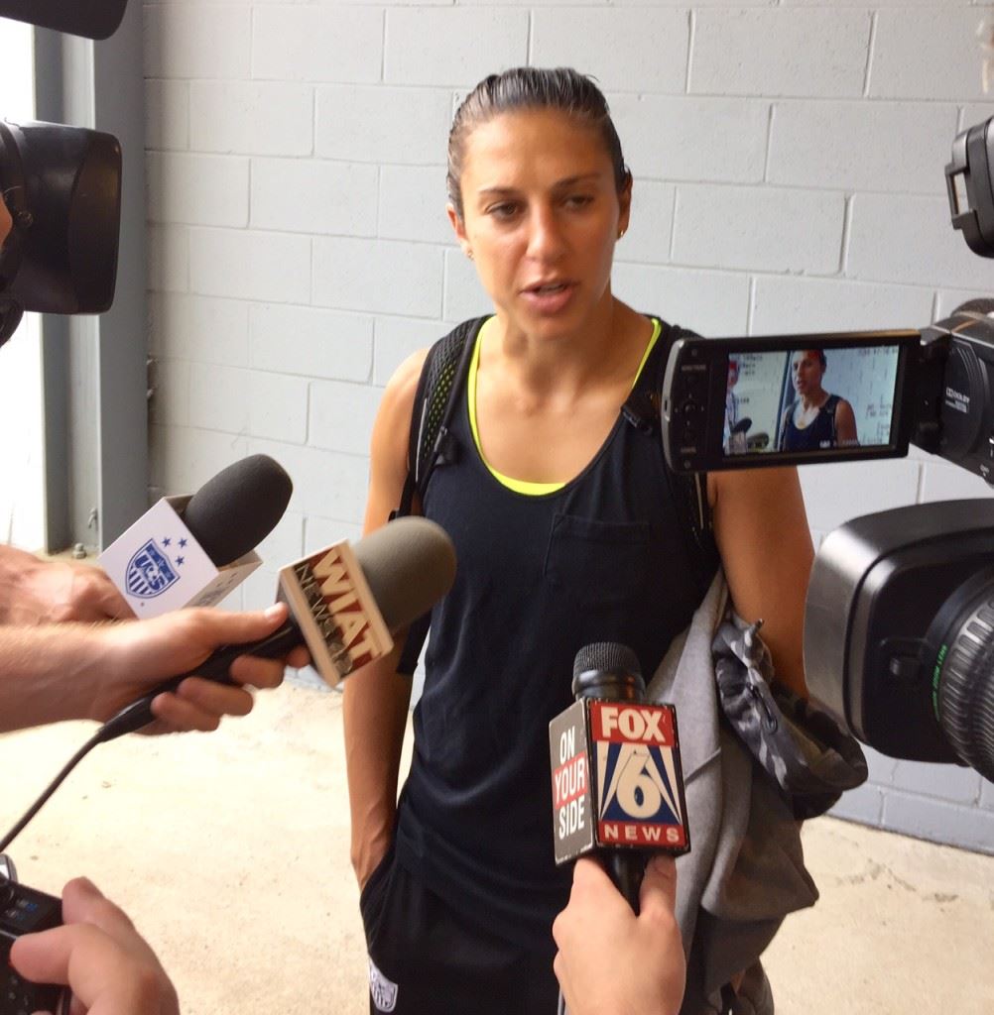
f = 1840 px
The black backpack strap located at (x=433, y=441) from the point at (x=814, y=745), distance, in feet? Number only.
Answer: 1.3
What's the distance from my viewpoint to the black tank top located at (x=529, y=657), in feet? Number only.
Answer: 4.9
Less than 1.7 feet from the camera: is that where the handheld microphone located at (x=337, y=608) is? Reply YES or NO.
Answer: NO.
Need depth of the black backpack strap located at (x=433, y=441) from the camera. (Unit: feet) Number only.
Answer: 5.1
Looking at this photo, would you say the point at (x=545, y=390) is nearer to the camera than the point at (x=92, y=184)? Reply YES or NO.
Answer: NO.
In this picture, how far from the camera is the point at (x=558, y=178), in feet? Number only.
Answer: 4.9
